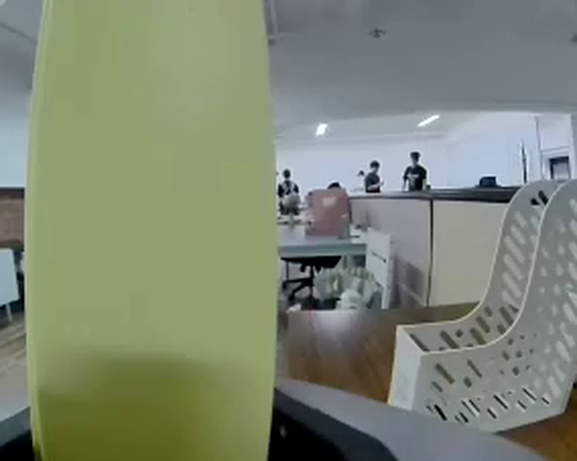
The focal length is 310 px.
The range offset of the point at (362, 165) beyond the point at (161, 210) is 4.9 m.
The range offset of the point at (348, 305) beyond the point at (116, 394) is 1.4 m.
The range offset of the point at (3, 23) beyond the point at (90, 3) is 1.4 m.
In camera coordinates, the point at (344, 277) has a depth of 1.6 m.
